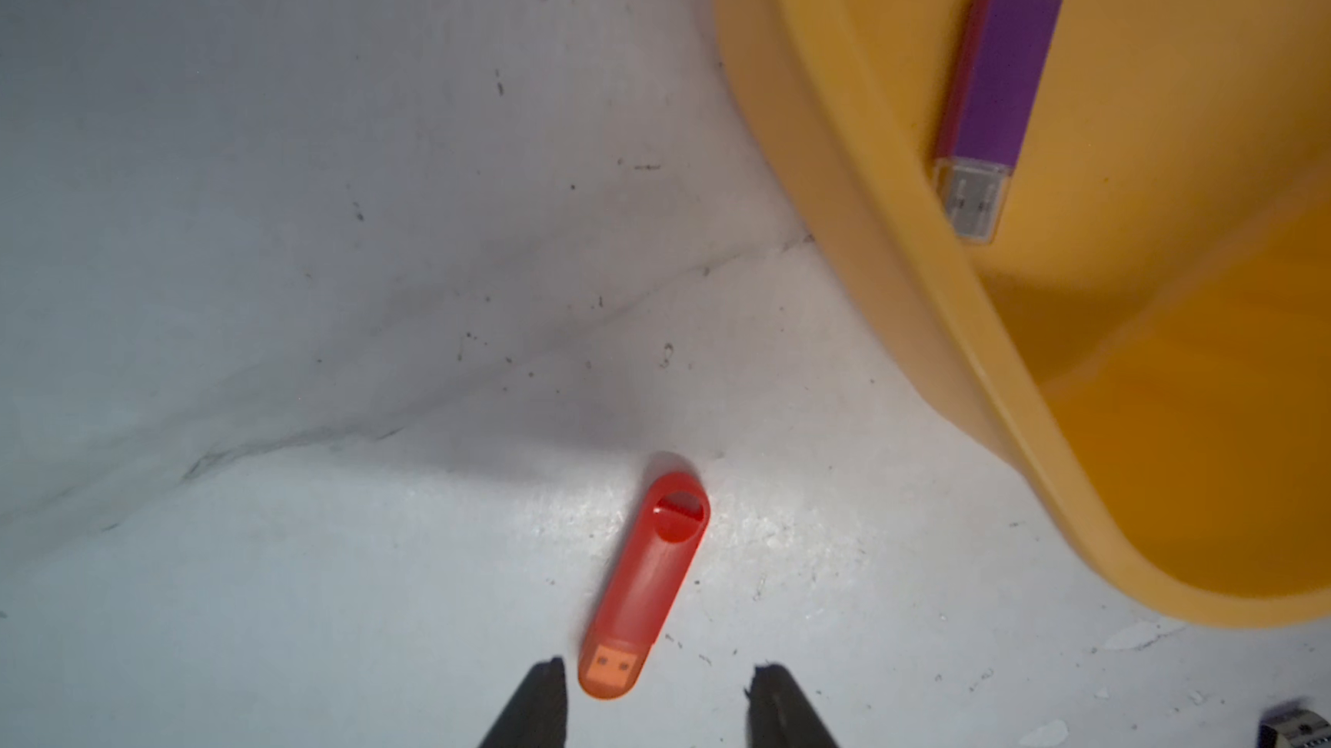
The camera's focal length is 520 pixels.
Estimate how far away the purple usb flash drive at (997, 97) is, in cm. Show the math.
True size ≈ 1.7 cm
Endpoints: (949, 84), (1032, 107)
Size in pixels = √((1032 − 949)² + (107 − 84)²) = 86 px
Depth = focal length × true size / size in pixels = 520 × 1.7 / 86 = 10.3 cm
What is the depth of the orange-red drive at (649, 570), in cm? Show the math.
True size ≈ 6.7 cm
Endpoints: (598, 699), (690, 467)
Size in pixels = √((690 − 598)² + (699 − 467)²) = 250 px
Depth = focal length × true size / size in pixels = 520 × 6.7 / 250 = 13.9 cm
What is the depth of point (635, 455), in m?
0.132
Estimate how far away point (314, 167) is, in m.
0.106
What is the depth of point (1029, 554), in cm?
15.5
